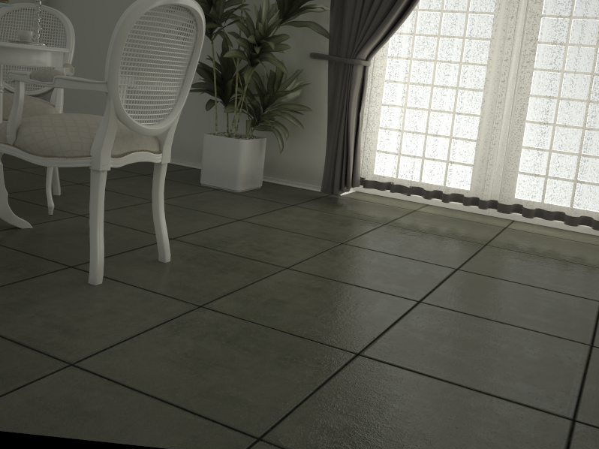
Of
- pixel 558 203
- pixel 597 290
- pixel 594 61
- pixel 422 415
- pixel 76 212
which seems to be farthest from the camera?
pixel 558 203

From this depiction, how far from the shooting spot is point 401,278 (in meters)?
2.88

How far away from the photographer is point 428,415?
1.74 m

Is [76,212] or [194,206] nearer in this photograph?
[76,212]

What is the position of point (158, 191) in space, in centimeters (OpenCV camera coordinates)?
(-57, -13, 267)

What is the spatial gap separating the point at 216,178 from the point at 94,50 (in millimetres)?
2000

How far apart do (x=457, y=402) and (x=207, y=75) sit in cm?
335

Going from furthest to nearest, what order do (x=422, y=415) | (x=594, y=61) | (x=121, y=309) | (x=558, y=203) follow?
(x=558, y=203), (x=594, y=61), (x=121, y=309), (x=422, y=415)

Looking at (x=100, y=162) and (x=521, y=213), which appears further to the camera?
(x=521, y=213)

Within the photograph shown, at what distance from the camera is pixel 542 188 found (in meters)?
4.03

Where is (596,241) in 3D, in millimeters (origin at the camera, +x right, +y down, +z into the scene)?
(1789, 99, 4034)

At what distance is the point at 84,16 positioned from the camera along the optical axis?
218 inches

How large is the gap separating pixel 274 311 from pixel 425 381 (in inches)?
24.6

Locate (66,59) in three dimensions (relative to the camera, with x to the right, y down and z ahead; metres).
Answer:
(-1.30, -0.92, 3.62)

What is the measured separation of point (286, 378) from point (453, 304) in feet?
3.26

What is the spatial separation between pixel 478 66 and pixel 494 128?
409 millimetres

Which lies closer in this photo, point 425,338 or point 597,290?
point 425,338

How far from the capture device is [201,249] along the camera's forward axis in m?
2.99

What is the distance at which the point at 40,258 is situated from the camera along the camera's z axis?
2636 mm

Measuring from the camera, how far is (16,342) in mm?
1894

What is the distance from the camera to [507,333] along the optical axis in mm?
2363

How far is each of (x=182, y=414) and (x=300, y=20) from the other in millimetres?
3569

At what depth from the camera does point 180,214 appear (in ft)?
11.9
